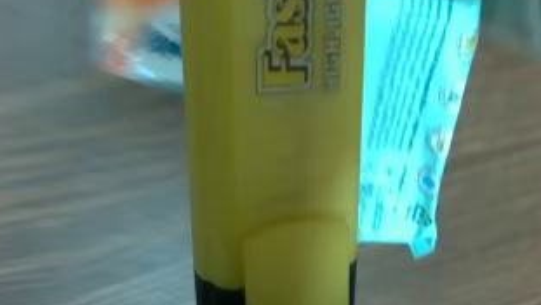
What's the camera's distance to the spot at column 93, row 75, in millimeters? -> The camera sees the spot at column 93, row 75 at a depth of 207 millimetres.
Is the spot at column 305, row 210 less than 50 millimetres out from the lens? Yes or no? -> No.
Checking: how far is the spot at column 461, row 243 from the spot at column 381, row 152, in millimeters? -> The segment joining the spot at column 461, row 243 and the spot at column 381, row 152 has a length of 85 millimetres.
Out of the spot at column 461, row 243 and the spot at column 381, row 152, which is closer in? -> Of the spot at column 461, row 243 and the spot at column 381, row 152, the shallower in depth is the spot at column 381, row 152.
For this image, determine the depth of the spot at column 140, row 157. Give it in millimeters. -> From the lens, the spot at column 140, row 157 is about 222 millimetres away.
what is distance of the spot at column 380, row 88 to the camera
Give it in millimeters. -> The image puts the spot at column 380, row 88 at a depth of 197 millimetres.
